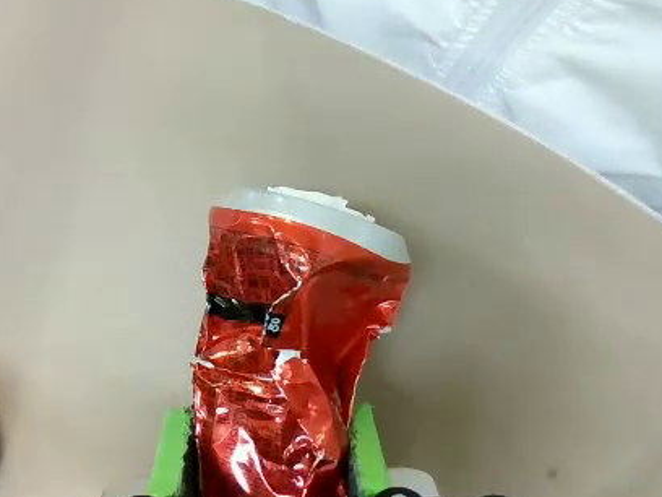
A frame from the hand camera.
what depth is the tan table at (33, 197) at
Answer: The camera is 0.188 m from the tan table at (33, 197).
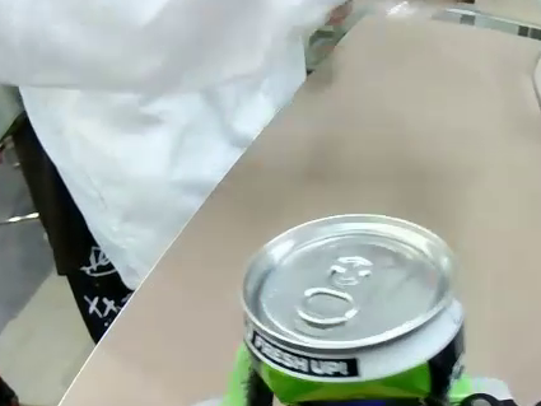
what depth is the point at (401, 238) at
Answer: The camera is 0.118 m from the point at (401, 238).
